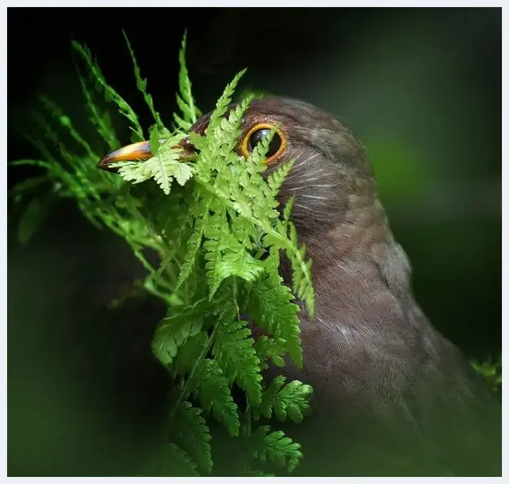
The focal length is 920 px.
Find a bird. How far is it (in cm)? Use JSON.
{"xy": [361, 314], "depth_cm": 18.8}
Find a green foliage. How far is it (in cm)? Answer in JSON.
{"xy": [195, 261], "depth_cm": 17.2}
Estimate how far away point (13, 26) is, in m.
0.20
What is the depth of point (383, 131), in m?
0.23
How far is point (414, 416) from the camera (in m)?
0.18
